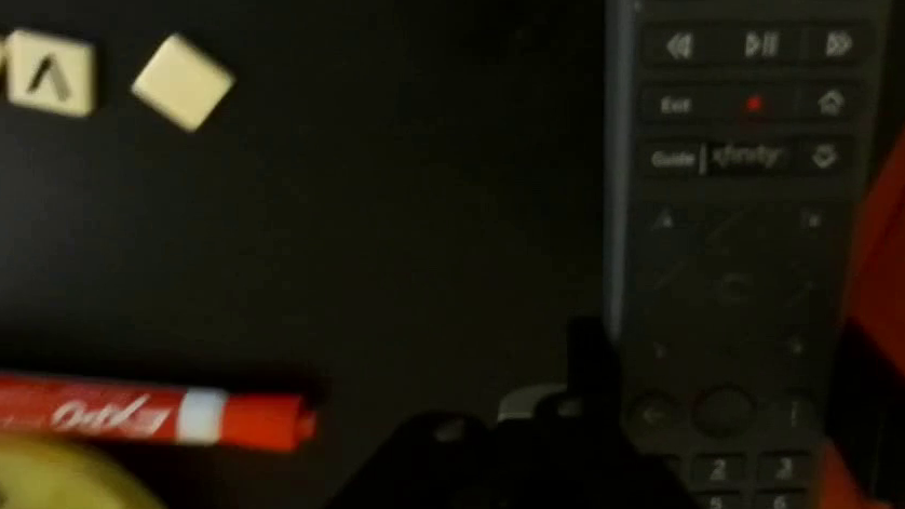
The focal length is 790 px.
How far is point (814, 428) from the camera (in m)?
0.158
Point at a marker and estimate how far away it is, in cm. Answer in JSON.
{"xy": [135, 416], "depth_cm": 25.7}
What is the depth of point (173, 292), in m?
0.254
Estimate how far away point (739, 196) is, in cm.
14.3
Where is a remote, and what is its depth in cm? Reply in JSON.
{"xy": [744, 211], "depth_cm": 14.4}
